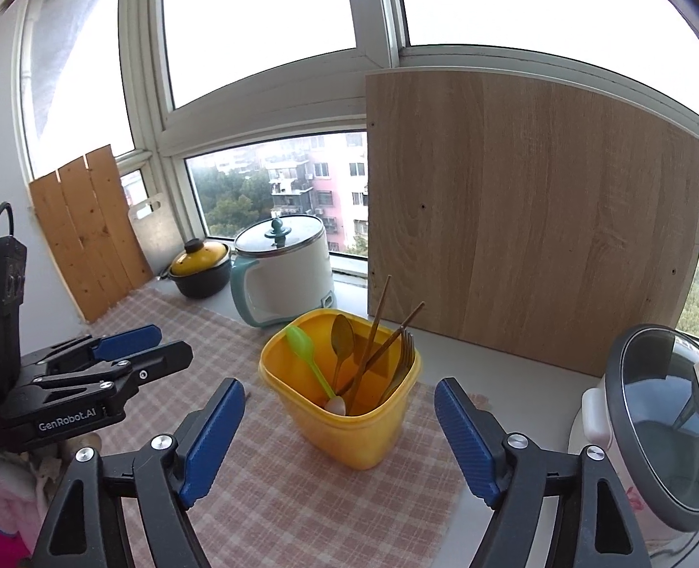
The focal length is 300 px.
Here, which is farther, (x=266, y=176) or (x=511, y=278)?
(x=266, y=176)

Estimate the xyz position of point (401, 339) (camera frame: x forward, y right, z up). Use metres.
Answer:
(0.281, 0.050, -0.053)

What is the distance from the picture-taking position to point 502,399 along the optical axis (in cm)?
35.3

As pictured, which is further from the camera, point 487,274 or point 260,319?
point 260,319

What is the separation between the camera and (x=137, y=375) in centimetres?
13.7

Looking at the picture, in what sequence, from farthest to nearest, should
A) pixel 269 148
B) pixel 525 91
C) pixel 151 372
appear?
pixel 269 148, pixel 525 91, pixel 151 372

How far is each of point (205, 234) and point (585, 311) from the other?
1.025m

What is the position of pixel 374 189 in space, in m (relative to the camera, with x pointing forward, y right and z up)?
(0.442, 0.039, 0.145)

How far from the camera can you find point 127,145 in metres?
0.660

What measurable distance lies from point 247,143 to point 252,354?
1.623 feet

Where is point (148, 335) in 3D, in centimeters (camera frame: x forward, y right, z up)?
(16.8, -13.9, -3.4)

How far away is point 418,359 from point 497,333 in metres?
0.237

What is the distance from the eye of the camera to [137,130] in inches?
25.46

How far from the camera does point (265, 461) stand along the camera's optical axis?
1.014 feet

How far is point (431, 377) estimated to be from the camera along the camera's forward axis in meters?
0.406

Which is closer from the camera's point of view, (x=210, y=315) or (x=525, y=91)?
(x=525, y=91)

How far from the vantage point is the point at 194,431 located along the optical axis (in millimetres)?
76

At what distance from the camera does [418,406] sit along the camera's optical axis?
36.3 cm

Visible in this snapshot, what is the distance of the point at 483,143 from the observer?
1.086 feet

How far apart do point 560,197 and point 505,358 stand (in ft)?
0.851

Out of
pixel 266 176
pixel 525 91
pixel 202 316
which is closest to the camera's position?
pixel 525 91

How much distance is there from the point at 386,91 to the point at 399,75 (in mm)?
32

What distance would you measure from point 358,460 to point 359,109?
0.489m
